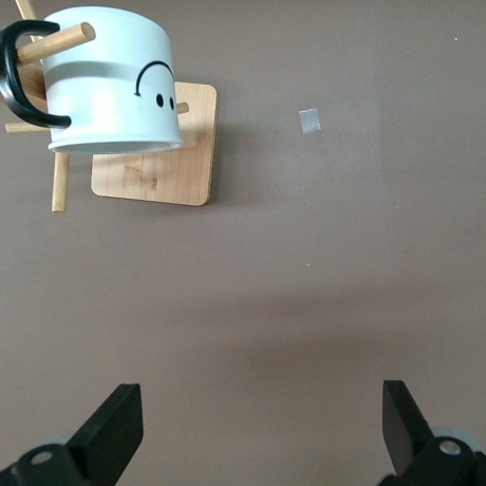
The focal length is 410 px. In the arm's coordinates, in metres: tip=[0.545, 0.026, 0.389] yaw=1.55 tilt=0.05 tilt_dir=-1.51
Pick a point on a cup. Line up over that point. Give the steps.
Cup: at (110, 85)
Spot straight below the gripper: (298, 255)
Offset right in the image ≈ -0.107 m
Offset up in the image ≈ 0.153 m
Image right, in the arm's axes = (cos(yaw), sin(yaw)) = (cos(1.55), sin(1.55)) = (0.021, 1.000)
Image up, in the arm's axes = (-sin(yaw), cos(yaw)) = (-1.000, 0.021)
Move = offset right × image right + offset up × image up = -0.107 × (0.021, 1.000) + 0.153 × (-1.000, 0.021) = (-0.155, -0.104) m
New position = tip + move = (0.545, 0.026) + (-0.155, -0.104) = (0.390, -0.078) m
Length of the move = √((-0.155)² + (-0.104)²) = 0.187 m
Lined up before the move (within 0.02 m)? 0.187 ≥ 0.02, so no
